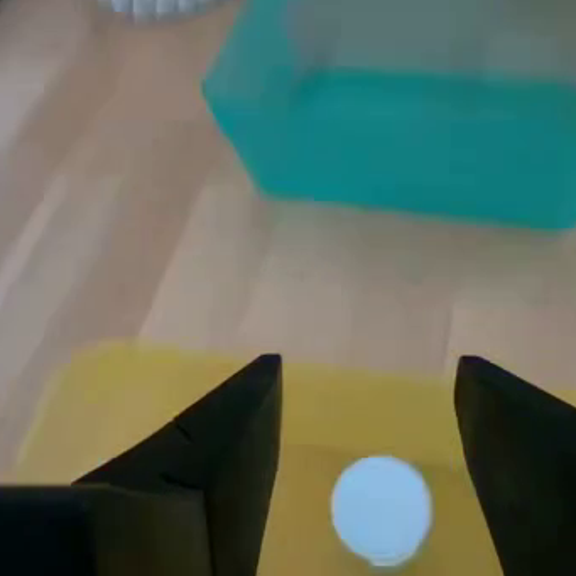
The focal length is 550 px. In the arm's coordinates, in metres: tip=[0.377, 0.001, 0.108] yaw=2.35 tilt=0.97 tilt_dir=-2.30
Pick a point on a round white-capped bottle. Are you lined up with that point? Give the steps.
Round white-capped bottle: pixel (380, 507)
Spot straight below the gripper: (373, 468)
Error right in the image ≈ 0.001 m
Error up in the image ≈ -0.010 m
Image right, in the arm's axes = (cos(yaw), sin(yaw)) = (cos(2.35), sin(2.35)) = (-0.703, 0.711)
Image up, in the arm's axes = (-sin(yaw), cos(yaw)) = (-0.711, -0.703)
Move = error right * image right + error up * image up = 0.001 * (-0.703, 0.711) + (-0.010) * (-0.711, -0.703) = (0.006, 0.008) m
New position = tip + move = (0.377, 0.001) + (0.006, 0.008) = (0.383, 0.009) m
Distance to move = sqrt(0.006^2 + 0.008^2) = 0.010 m
Lined up (within 0.02 m)? 0.010 < 0.02, so yes
